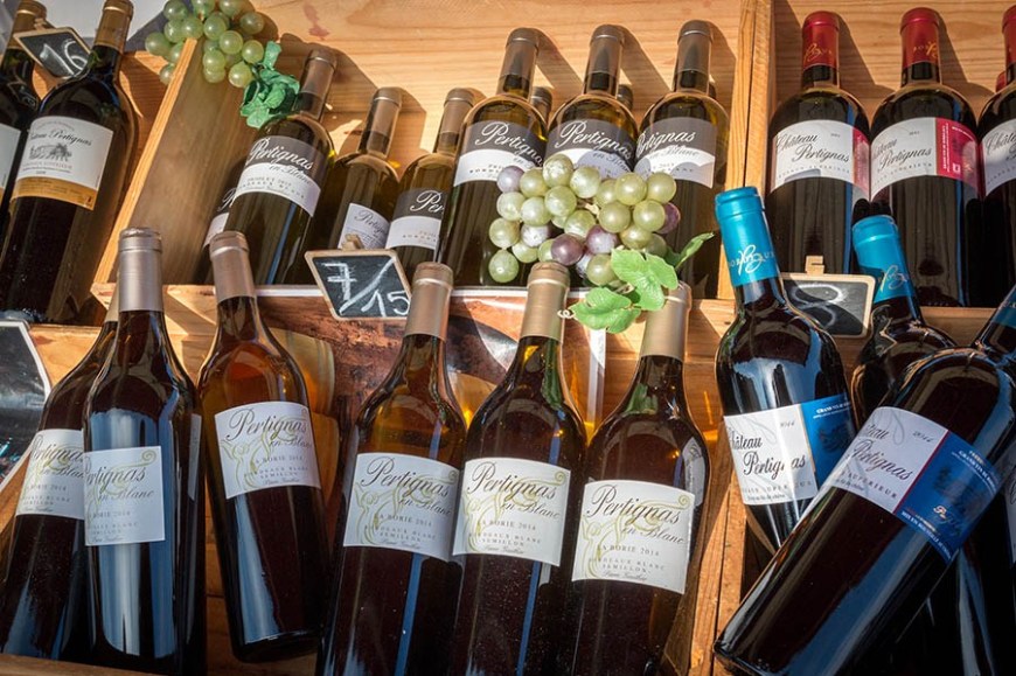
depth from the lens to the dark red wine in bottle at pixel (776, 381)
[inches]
38.1 inches
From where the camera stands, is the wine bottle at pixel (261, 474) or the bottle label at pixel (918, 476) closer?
The bottle label
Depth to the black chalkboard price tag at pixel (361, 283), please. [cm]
108.8 centimeters
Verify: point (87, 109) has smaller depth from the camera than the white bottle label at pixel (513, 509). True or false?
False
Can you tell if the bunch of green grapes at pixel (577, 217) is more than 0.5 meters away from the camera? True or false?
True
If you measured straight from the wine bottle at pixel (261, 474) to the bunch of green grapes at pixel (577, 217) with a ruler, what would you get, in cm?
27.8 centimeters
